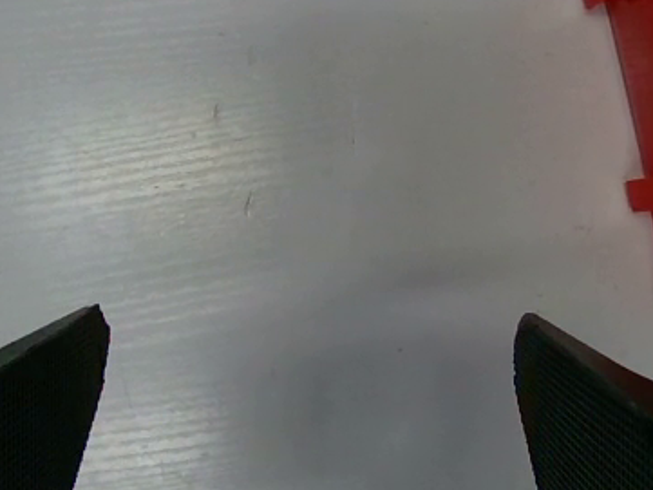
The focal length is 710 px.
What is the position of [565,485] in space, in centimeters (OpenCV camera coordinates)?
(3.8, 3.9, 11.3)

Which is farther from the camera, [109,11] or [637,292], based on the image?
[637,292]

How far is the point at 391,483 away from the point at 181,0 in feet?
0.713

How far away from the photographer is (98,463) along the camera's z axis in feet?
0.941

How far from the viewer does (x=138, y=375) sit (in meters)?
0.288

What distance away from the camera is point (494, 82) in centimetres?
29.8

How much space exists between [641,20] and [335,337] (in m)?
0.175

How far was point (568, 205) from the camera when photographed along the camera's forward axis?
0.990ft

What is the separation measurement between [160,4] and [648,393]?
249 millimetres

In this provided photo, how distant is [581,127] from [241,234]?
5.98 inches

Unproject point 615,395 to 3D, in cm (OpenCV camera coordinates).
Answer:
(3.9, 2.0, 9.6)

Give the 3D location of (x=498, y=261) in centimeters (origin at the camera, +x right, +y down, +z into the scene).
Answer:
(7.3, 0.7, 29.9)

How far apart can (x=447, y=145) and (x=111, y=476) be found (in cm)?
19.4

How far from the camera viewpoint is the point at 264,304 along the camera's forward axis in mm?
291

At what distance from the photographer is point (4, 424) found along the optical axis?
0.347 ft

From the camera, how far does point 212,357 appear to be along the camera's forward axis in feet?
0.951

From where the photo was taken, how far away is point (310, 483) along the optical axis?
29.4 centimetres

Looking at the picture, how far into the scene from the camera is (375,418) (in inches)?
11.64

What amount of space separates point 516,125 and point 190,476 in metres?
0.199
